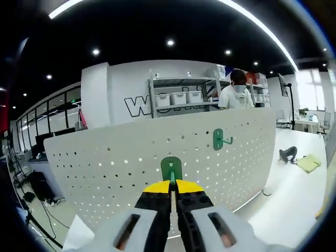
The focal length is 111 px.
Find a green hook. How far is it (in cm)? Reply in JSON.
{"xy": [171, 169], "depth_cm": 12.5}
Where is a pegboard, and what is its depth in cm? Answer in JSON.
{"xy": [115, 157], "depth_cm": 16.9}
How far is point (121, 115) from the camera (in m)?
2.403
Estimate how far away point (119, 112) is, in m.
2.376
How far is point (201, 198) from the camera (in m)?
0.066
